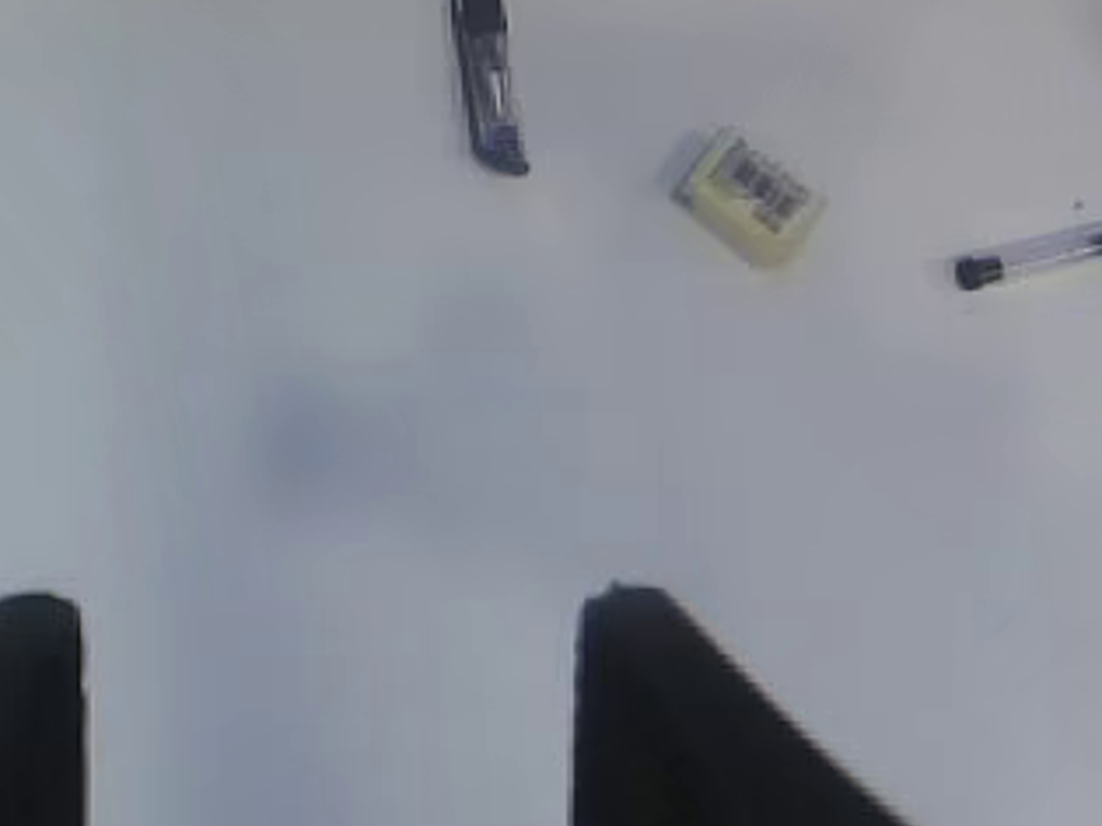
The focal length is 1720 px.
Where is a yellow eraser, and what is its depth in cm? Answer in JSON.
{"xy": [739, 194], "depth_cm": 42.9}
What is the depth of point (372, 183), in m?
0.422
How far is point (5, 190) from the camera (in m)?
0.404
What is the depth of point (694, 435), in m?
0.418
